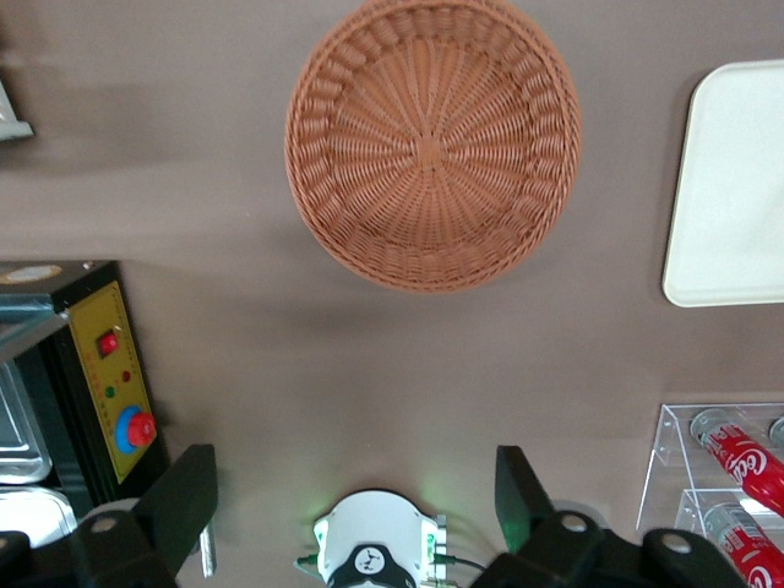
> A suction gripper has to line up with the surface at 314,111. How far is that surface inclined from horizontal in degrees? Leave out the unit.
59
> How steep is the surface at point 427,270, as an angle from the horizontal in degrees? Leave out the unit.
55
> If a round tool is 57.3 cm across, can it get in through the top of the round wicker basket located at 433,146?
No
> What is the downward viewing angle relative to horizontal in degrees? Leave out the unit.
69
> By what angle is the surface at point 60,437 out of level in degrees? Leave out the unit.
9
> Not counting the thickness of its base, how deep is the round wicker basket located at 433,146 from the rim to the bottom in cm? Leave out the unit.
4.7
